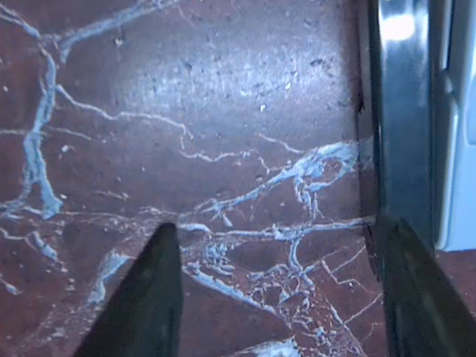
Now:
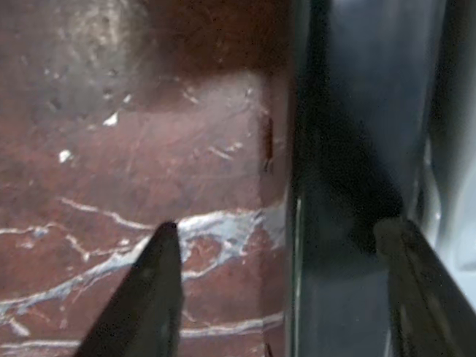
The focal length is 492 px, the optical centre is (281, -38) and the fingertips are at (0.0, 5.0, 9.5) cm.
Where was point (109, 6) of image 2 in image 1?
[290, 25]
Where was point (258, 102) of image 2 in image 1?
[356, 78]
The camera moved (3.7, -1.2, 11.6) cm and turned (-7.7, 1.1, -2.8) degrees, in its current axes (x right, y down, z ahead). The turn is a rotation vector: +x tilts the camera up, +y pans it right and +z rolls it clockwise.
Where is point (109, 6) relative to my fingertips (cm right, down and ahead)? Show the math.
In image 1: (290, 25)
Lens distortion: small
With the camera's turn undone = (290, 25) rotated by (7.7, -1.1, 2.8) degrees = (279, -41)
Parallax in x = 279 − 109 = 170 px
Pixels from centre = 279 − 281 = -2 px
Depth = (focal length × move right − pixels from centre × move ahead) / parallax = (492 × 3.7 − (-2) × 11.6) / 170 = (1820.4 − (-23.2)) / 170 = 1843.6 / 170 = 10.8 cm
Right of the camera = (x − centre x) × depth / focal length = (109 − 281) × 10.8 / 492 = -3.8 cm
Down from the camera = (y − centre y) × depth / focal length = (6 − (-38)) × 10.8 / 492 = 1.0 cm
From the fingertips = (right, down, depth) − fingertips = (-3.8, 1.0, 10.8) − (0.0, 5.0, 9.5) = (-3.8, -4.0, 1.3) cm
If I closed now, would that point be between the fingertips? no
